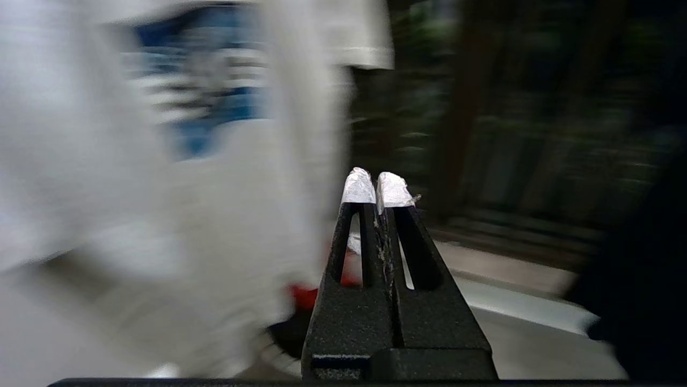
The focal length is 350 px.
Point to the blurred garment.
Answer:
(161, 188)

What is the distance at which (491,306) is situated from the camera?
3.667ft
